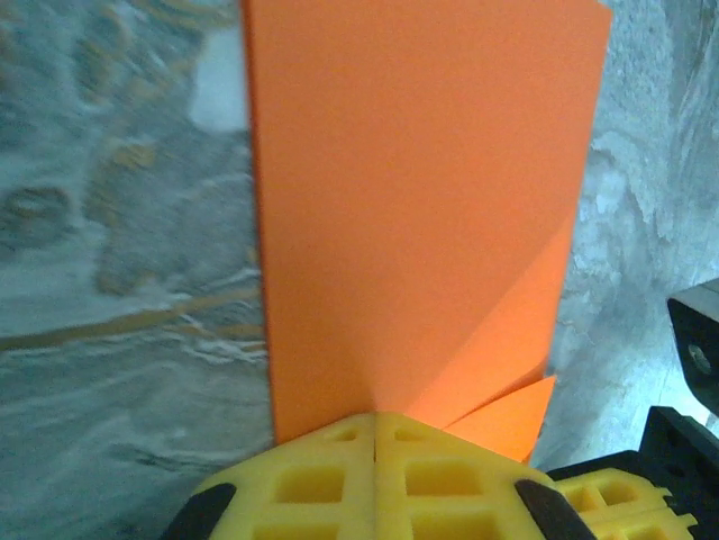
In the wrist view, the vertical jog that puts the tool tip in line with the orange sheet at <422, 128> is 60 millimeters up.
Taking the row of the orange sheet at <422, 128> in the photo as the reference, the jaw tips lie below it.
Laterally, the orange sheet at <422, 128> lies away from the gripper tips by 9 millimeters to the right.
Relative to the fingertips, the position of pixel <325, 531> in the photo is lower.
